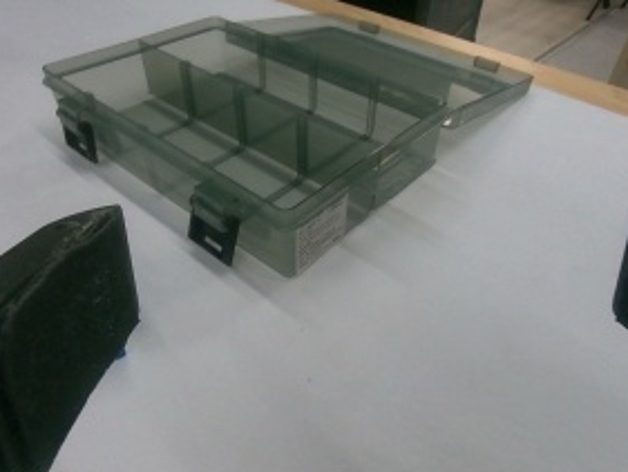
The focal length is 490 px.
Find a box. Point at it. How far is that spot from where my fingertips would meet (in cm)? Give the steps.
Where the fingertips would meet: pixel (377, 258), depth ≈ 11.2 cm
Box: pixel (258, 130), depth ≈ 28.2 cm
Forward = object depth − fingertip depth = 28.2 − 11.2 = 17.0 cm
Right of the fingertips ≈ -5.6 cm
Down from the fingertips ≈ -6.4 cm
Total distance = √(forward² + right² + down²) = √(17.0² + (-5.6)² + (-6.4)²) = 19.0 cm
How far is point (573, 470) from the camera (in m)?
0.156
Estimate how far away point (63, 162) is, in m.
0.280
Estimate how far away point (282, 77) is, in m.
0.341
